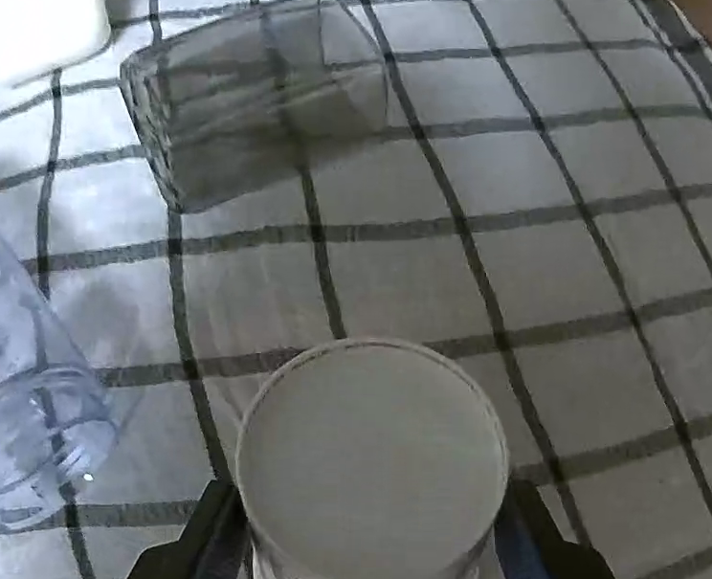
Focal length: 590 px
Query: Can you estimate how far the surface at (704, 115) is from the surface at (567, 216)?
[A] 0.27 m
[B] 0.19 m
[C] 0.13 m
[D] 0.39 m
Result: C
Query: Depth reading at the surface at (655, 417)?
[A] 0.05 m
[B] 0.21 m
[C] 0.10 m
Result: B
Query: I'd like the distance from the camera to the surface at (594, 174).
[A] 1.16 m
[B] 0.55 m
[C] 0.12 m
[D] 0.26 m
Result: D
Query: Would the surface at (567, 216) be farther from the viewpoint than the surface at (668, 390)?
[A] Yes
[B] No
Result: A
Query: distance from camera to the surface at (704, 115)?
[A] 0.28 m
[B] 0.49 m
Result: A
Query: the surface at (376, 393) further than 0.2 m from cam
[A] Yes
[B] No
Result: B
